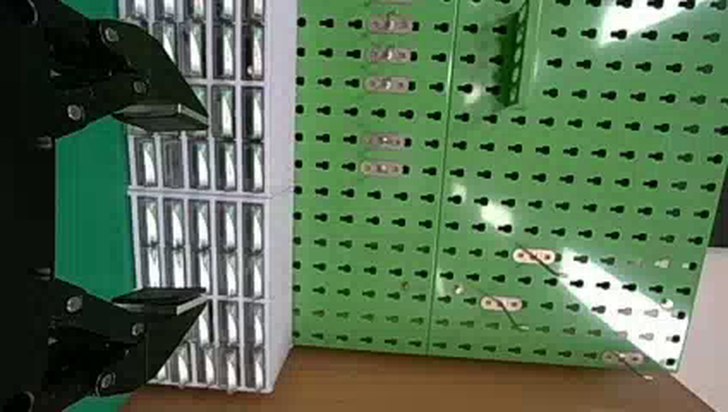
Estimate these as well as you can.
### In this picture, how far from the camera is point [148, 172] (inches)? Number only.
23

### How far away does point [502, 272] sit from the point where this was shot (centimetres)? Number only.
77

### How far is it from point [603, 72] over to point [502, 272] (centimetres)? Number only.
43

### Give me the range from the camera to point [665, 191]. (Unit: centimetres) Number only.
72

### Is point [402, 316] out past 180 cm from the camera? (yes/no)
no

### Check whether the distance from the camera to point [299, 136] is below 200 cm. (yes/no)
yes

